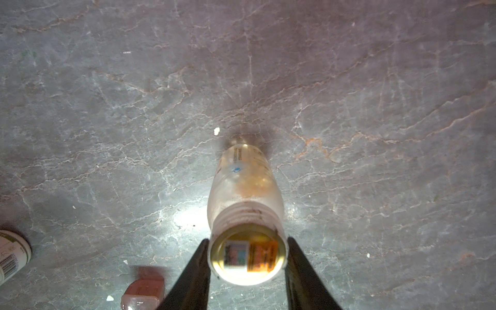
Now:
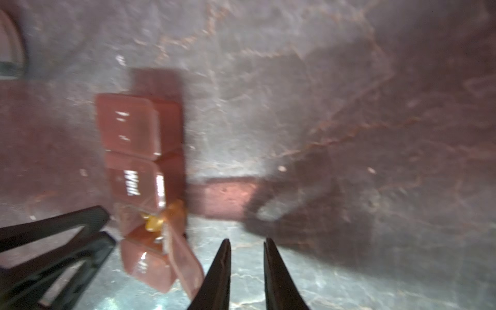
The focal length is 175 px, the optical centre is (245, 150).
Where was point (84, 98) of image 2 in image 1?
[90, 276]
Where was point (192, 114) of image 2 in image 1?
[169, 282]
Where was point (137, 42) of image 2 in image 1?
[138, 256]
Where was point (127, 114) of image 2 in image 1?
[142, 302]
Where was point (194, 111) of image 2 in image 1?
[170, 281]
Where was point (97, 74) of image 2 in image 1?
[104, 266]
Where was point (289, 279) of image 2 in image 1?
on the gripper
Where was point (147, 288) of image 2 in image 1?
out of view
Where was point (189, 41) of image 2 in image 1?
[169, 258]
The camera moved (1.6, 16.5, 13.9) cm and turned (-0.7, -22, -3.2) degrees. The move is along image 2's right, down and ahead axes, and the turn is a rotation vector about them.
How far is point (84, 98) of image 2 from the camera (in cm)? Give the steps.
Same point in image 1: (90, 276)
Lens distortion: small, but non-square pixels can throw off triangulation
Depth ≈ 12.6 cm
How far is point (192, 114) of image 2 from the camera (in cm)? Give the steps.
Same point in image 1: (169, 282)
Lens distortion: small, but non-square pixels can throw off triangulation
Depth ≈ 9.9 cm
